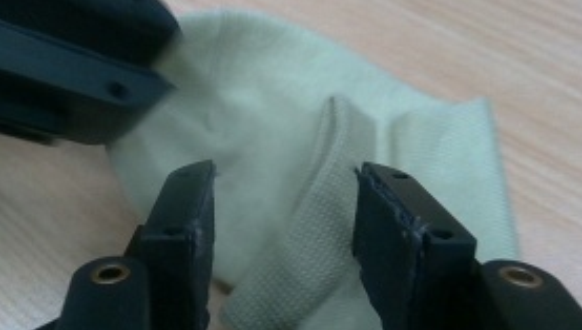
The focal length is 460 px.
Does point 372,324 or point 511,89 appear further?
point 511,89

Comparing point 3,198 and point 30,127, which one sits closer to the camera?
point 30,127

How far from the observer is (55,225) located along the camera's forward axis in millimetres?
119

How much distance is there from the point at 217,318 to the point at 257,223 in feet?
0.075

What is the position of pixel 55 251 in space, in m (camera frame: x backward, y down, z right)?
(-0.116, 0.023, -0.063)

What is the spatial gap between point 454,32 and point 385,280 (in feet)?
0.361

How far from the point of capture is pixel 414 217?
0.076 meters

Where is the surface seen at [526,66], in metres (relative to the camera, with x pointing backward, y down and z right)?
(-0.159, -0.032, 0.076)

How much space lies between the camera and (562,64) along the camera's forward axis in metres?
0.161

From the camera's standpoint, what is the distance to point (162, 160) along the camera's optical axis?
112mm

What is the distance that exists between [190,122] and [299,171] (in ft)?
0.101

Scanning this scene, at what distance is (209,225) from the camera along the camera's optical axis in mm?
86

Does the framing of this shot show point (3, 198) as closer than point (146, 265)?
No

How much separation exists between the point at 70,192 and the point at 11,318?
3.6cm

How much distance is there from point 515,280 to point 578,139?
99 mm

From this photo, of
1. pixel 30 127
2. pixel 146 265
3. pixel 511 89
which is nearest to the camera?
pixel 146 265

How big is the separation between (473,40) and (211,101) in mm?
96

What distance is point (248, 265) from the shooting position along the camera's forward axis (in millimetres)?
99

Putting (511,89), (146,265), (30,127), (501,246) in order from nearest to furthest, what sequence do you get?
(146,265), (30,127), (501,246), (511,89)

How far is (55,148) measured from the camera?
0.423 ft

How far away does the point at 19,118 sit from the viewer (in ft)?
0.276

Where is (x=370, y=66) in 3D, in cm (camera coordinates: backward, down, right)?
(-14.9, -3.1, 2.5)

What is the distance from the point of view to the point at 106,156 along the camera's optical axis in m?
0.130
